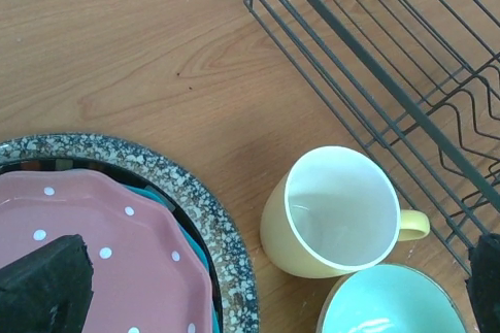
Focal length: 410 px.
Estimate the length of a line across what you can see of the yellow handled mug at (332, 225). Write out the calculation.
Physical span ≈ 9.9 cm
Endpoints: (286, 271), (385, 175)
Apparent span = √((385 − 286)² + (271 − 175)²) = 138 px
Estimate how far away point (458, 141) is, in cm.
45.3
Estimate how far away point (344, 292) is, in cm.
28.3
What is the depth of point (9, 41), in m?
0.35
